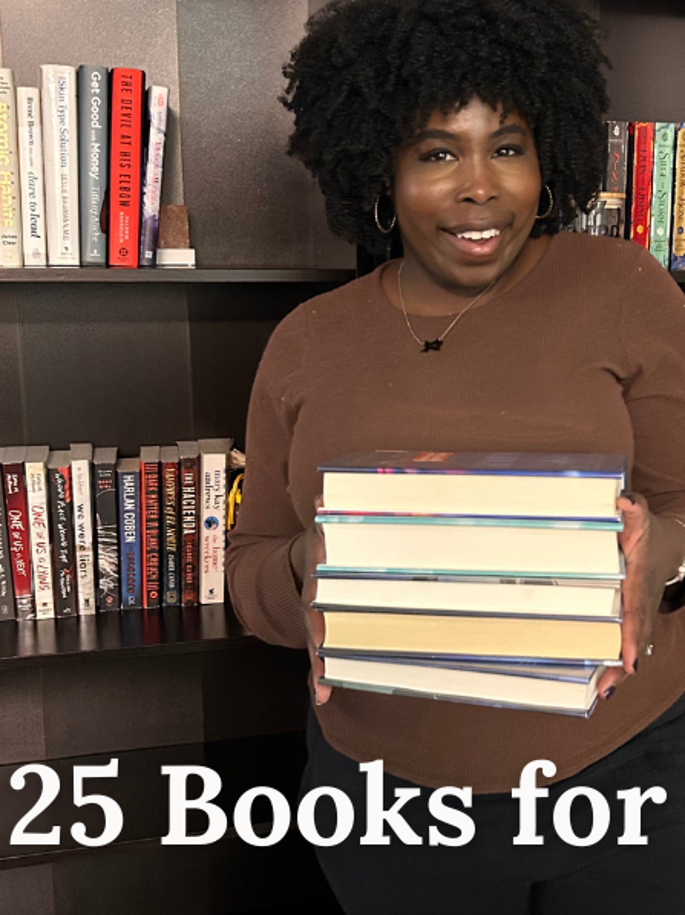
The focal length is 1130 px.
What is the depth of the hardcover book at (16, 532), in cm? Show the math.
Edges: (13, 446), (23, 620)
Physical size ~ 24.8 cm
Apparent size = sqrt((23 - 13)**2 + (620 - 446)**2) = 174 px
Depth = focal length * physical size / apparent size = 1130 * 24.8 / 174 = 161.1 cm
